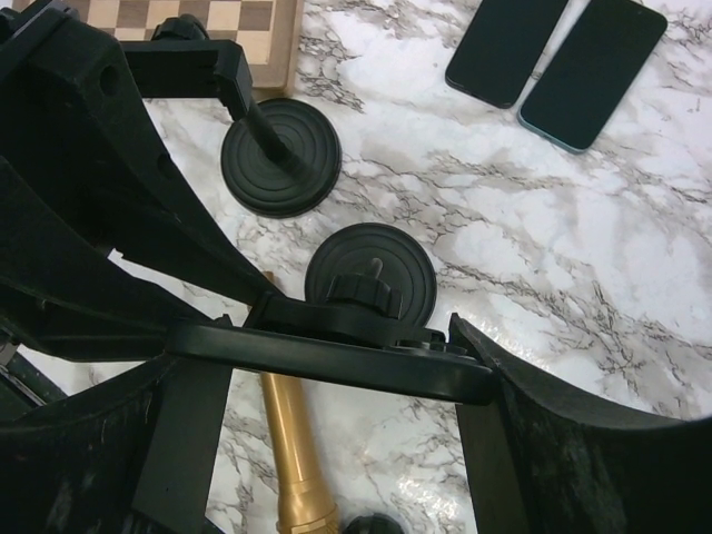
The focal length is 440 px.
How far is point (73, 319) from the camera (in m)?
0.151
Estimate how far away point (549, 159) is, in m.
0.388
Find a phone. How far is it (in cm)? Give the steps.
Location: (614, 36)
Endpoints: (560, 49), (625, 91)
Size in the image = √((625 - 560)² + (91 - 49)²) = 77 px
Actual size ≈ 6.9 cm
Distance from the camera = focal length · actual size / size in the image = 440 · 6.9 / 77 = 39.4 cm
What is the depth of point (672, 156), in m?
0.378
